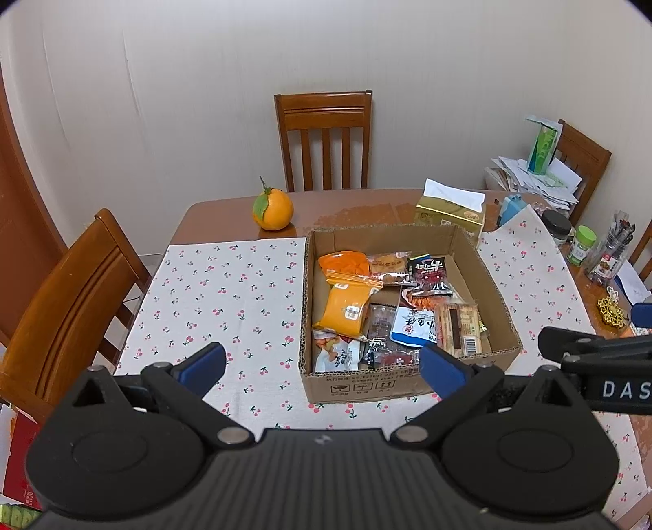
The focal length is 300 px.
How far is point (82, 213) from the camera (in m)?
1.383
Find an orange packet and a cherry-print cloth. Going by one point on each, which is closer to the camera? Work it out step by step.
Orange packet: at (347, 304), depth: about 36.4 cm
Cherry-print cloth: at (236, 295), depth: about 47.1 cm
Comparison: 36.4 < 47.1
Answer: orange packet
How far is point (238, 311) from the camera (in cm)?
44.7
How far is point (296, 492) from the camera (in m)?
0.043
